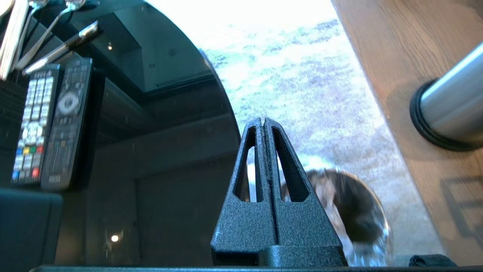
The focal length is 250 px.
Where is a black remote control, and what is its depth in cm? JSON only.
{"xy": [62, 154], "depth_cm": 34.3}
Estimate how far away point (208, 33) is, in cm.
92.9
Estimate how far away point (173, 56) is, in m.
0.391
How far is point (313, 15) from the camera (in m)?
0.897
